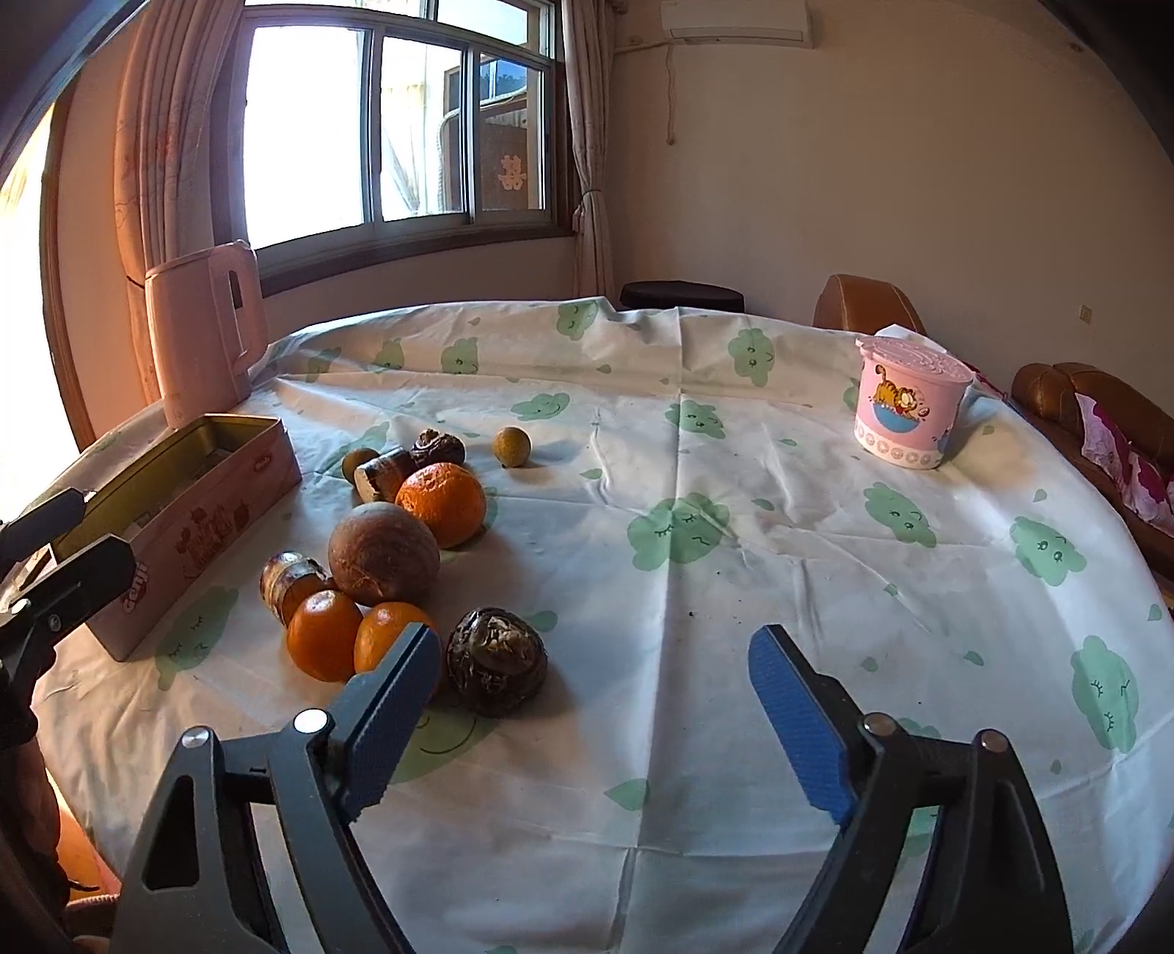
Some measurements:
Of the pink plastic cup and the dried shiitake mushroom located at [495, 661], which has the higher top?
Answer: It's the pink plastic cup.
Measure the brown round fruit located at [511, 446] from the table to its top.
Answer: Its top is 1.9 centimeters up.
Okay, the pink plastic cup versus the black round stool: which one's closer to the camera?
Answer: The pink plastic cup, it seems.
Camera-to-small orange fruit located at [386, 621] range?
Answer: About 14.0 centimeters.
